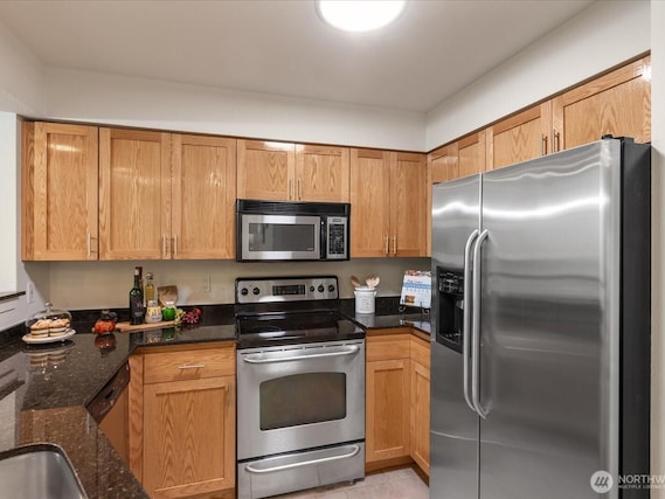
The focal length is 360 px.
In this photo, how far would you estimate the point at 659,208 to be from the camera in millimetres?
1031

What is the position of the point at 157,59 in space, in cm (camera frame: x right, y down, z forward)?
(-93, -101, 190)

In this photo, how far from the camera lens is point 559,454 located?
110 cm

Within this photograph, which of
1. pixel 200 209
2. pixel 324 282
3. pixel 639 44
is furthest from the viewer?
pixel 324 282

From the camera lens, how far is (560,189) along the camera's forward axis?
1086mm

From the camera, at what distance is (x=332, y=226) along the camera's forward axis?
8.04ft

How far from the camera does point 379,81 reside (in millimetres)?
2180

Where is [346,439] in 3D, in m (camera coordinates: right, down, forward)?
(0.08, 1.13, 2.15)

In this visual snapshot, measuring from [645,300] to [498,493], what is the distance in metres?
0.86

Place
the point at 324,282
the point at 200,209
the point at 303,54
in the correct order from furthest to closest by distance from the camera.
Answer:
the point at 324,282
the point at 200,209
the point at 303,54

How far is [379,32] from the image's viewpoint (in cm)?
167

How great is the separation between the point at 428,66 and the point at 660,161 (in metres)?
1.30

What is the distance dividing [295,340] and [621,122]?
1766 millimetres

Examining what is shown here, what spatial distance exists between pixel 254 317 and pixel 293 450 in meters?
0.88

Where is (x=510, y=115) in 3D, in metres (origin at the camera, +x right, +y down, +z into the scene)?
(0.95, -0.72, 1.96)

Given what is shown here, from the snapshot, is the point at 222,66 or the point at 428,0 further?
the point at 222,66

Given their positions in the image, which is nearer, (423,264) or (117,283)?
(117,283)

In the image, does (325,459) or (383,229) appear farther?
(383,229)

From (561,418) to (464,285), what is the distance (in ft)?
1.75

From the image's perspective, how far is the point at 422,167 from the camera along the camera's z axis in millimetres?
2744

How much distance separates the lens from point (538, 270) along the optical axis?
45.4 inches

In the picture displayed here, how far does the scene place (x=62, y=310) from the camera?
7.32 ft

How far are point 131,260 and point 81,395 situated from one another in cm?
127
